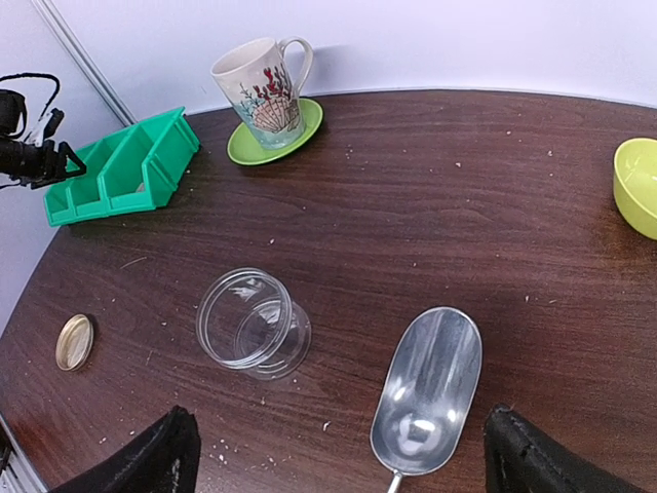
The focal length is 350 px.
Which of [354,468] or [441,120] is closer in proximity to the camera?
[354,468]

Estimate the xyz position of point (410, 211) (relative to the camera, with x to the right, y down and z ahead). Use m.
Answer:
(0.078, -0.034, 0.350)

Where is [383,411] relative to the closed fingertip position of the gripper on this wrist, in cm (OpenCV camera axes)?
(3.1, 5.5, 11.8)

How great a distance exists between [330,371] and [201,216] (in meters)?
0.284

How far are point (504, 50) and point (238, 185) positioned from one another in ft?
1.364

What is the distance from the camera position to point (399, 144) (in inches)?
16.29

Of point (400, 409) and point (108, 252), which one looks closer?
point (400, 409)

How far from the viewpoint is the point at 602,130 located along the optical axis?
1.086 feet

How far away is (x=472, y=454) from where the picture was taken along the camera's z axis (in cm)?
20.8

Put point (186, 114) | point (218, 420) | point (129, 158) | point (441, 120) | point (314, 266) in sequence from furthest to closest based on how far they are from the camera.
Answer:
point (186, 114) > point (129, 158) > point (441, 120) > point (314, 266) > point (218, 420)

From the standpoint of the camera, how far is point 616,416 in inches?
7.12

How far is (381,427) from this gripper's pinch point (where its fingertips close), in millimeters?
140

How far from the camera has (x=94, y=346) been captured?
0.375 m

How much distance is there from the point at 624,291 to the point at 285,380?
1.024 feet

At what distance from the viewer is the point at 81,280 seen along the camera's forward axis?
1.522 ft

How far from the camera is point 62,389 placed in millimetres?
349

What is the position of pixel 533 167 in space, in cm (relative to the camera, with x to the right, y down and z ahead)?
(21.9, -8.4, 33.4)

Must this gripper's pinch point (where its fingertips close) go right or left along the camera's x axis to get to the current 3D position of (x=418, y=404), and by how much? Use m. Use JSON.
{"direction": "right", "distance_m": 0.055}

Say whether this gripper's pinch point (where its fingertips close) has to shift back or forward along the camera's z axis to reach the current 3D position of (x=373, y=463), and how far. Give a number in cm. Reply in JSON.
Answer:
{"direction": "forward", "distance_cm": 13.3}

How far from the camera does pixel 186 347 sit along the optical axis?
33.4 centimetres

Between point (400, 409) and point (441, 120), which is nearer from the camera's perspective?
point (400, 409)

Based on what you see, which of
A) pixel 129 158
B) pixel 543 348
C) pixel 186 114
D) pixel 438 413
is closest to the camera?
pixel 438 413

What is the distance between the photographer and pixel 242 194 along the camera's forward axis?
446 mm

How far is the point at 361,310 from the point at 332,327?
0.030 m

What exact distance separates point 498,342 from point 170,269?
1.231 ft

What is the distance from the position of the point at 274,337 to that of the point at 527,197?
27.5 cm

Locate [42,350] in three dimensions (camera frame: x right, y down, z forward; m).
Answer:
(-0.467, 0.171, 0.405)
